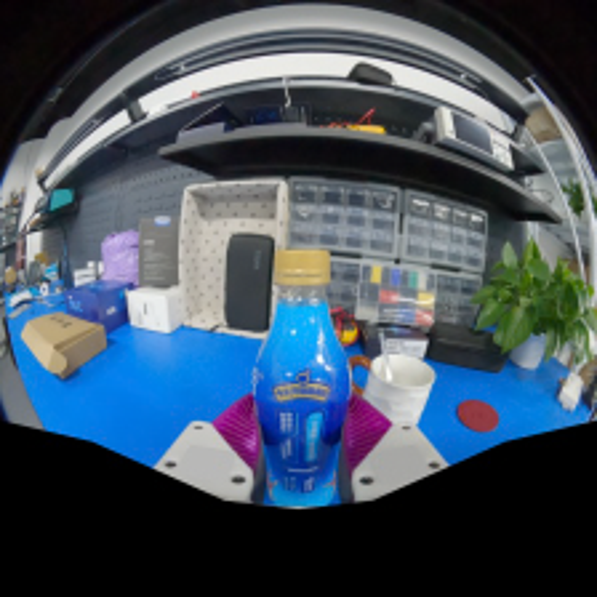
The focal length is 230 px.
Tell me how far into the scene the white cup near [403, 387] sits, measured from the camera. 20.7 centimetres, roughly.
Work out how far the blue table near [147, 387] is from the camera's viewpoint. Around 29.7 centimetres.
Between the blue plastic bottle near [302, 401] and the red lid near [478, 414], which is nearer the lens? The blue plastic bottle is the nearer one.
Would you say pixel [153, 185] or pixel [433, 238] is farther from the camera? Pixel [153, 185], I'd say.
If you stretched a string from the blue table near [147, 387] straight to the red lid near [478, 414], how long would it be? About 53.6 centimetres, straight-line.
